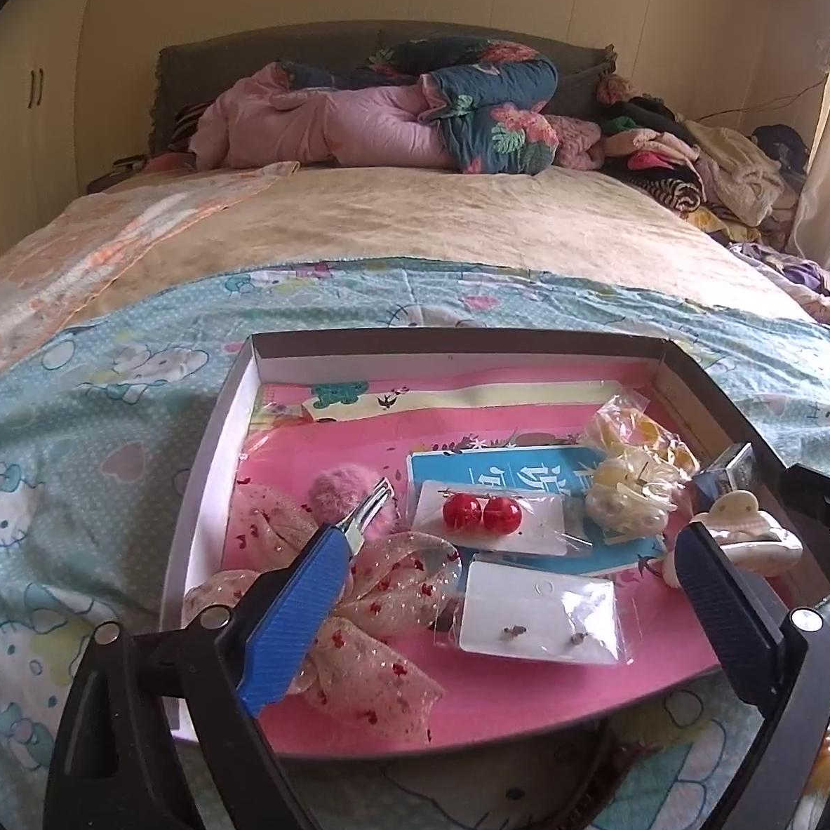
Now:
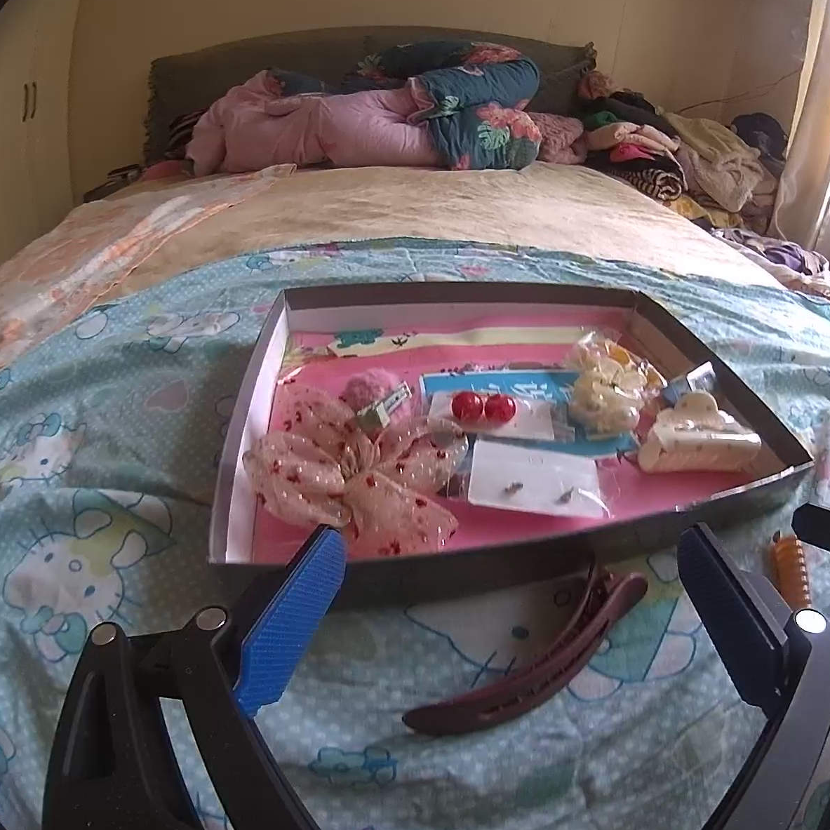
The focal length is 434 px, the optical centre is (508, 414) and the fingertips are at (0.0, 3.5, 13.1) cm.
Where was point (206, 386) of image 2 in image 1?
[164, 452]
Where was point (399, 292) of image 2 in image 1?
[389, 339]
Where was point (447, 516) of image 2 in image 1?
[432, 684]
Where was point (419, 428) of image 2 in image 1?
[401, 547]
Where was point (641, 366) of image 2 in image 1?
[671, 444]
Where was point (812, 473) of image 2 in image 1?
out of view
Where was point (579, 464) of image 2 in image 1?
[594, 591]
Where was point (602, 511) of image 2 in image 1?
[619, 656]
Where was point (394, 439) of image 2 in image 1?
[370, 564]
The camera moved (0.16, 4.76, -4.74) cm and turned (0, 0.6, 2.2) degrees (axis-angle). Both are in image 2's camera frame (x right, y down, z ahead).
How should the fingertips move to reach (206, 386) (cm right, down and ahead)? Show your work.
Match in image 1: (164, 452)
Lens distortion: too large to triangulate
Estimated depth: about 23.5 cm
Right of the camera: about -19.9 cm
Down from the camera: about -1.8 cm
From the fingertips = (right, down, depth) - fingertips = (-19.9, -1.8, 23.5) - (0.0, 3.5, 13.1) = (-19.9, -5.3, 10.4) cm
If I closed now, would that point be between the fingertips? no
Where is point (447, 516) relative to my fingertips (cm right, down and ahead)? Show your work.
Match in image 1: (432, 684)
Lens distortion: too large to triangulate
Estimated depth: about 16.4 cm
Right of the camera = (x - centre x) * depth / focal length = (447 - 508) * 16.4 / 434 = -2.3 cm
Down from the camera = (y - centre y) * depth / focal length = (516 - 414) * 16.4 / 434 = 3.9 cm
From the fingertips = (right, down, depth) - fingertips = (-2.3, 3.9, 16.4) - (0.0, 3.5, 13.1) = (-2.3, 0.4, 3.3) cm
If I closed now, would that point be between the fingertips? no
